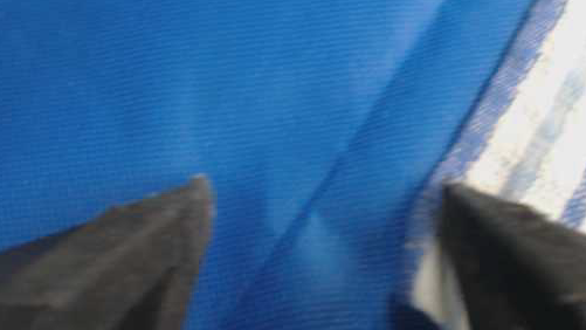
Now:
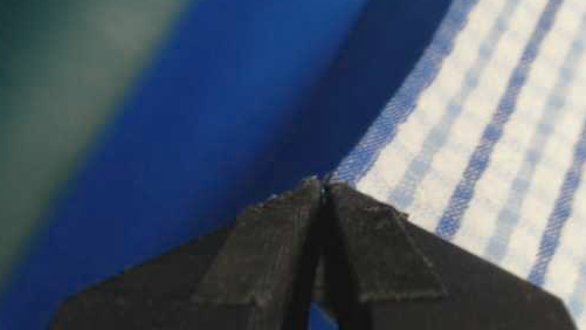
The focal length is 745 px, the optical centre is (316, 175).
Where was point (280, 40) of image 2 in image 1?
out of view
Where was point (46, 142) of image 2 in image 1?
out of view
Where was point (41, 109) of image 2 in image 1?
out of view
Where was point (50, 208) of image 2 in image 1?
out of view
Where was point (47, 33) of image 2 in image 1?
out of view
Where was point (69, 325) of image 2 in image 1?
on the gripper
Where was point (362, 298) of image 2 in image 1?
on the gripper
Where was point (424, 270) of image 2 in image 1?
on the gripper
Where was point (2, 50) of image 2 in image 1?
out of view
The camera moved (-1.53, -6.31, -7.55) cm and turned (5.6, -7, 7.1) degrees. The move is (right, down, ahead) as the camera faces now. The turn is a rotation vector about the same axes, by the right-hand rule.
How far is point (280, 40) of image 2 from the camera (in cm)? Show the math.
In image 1: out of view, so can't triangulate
Depth by eye ~ 30.1 cm
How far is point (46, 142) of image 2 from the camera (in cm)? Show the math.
In image 1: out of view, so can't triangulate
Depth by eye ~ 28.6 cm
